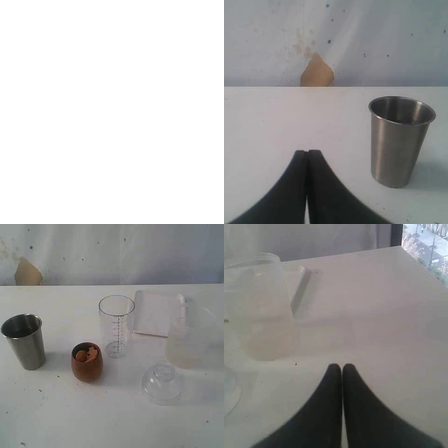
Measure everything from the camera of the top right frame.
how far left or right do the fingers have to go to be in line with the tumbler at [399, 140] Right: 12.6 cm
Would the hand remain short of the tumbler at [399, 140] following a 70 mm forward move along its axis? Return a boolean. True
